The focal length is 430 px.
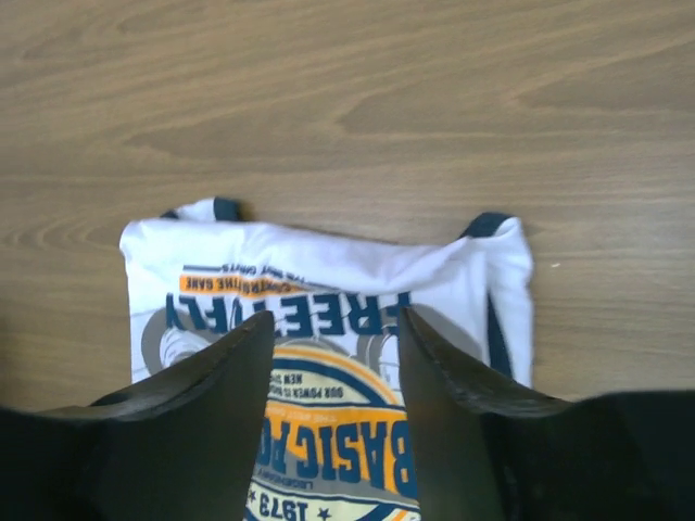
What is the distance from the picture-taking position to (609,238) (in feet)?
0.723

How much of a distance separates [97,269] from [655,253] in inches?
15.62

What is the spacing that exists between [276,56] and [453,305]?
204mm

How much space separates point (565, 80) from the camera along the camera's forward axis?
226mm

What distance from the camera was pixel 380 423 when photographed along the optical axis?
241 millimetres

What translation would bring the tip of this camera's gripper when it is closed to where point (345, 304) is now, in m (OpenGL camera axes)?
(0.003, -0.004, -0.099)

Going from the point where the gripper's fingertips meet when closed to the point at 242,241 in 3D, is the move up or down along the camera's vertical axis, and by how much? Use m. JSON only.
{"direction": "up", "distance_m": 0.033}

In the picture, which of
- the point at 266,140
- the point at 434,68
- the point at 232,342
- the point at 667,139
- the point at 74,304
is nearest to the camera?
the point at 232,342

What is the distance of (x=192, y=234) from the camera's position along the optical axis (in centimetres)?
27.8

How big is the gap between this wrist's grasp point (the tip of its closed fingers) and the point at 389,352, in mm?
103

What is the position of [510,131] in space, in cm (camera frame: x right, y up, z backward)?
(8.9, 7.3, -23.7)

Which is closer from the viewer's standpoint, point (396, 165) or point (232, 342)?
point (232, 342)

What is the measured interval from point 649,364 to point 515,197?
10.9 cm

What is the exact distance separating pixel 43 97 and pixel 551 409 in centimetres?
47.2

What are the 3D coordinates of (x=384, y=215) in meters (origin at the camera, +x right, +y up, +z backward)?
(0.022, 0.030, -0.265)

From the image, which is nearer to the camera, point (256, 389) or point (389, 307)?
point (256, 389)

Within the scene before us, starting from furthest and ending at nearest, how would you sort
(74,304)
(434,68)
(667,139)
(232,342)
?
(74,304) > (434,68) > (667,139) > (232,342)

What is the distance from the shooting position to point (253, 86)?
0.977 feet

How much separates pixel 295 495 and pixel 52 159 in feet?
1.153

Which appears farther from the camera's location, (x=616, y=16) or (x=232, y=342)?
(x=616, y=16)

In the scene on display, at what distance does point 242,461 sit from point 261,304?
0.161 m

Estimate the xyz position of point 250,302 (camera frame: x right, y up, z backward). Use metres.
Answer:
(-0.060, -0.024, -0.262)

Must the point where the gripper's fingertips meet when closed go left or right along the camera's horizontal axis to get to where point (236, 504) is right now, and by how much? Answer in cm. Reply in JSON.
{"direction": "left", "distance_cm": 2.1}

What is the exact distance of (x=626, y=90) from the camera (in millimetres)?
216

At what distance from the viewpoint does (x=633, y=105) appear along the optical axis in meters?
0.215

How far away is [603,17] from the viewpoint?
218 millimetres

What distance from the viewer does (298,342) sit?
25.9 centimetres
